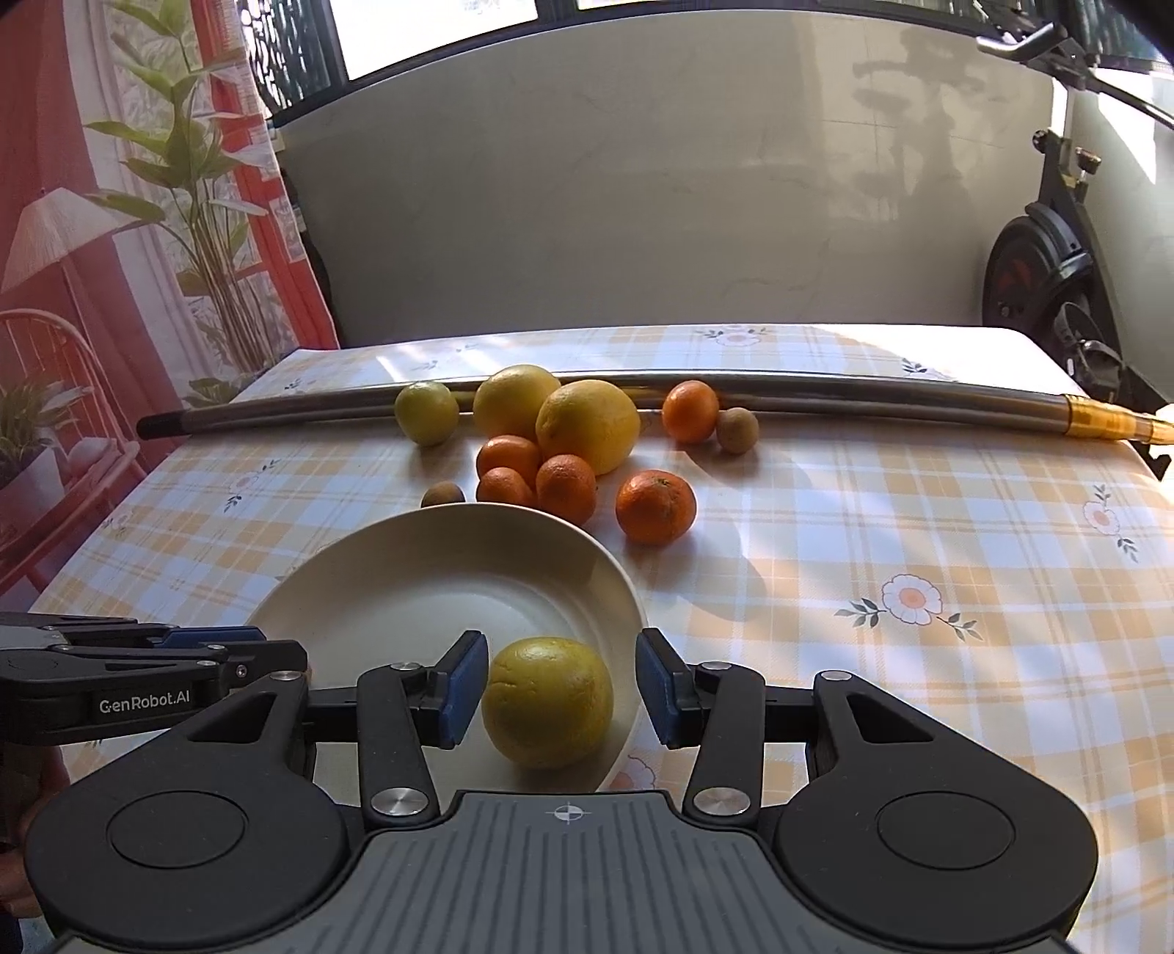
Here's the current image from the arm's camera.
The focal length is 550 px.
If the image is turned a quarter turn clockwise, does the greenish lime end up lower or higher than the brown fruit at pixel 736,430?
higher
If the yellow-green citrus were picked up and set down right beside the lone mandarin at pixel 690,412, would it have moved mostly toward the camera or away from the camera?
away from the camera
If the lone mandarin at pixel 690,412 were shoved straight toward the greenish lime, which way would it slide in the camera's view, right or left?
left
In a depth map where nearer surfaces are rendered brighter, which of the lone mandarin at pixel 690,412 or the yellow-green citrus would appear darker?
the lone mandarin
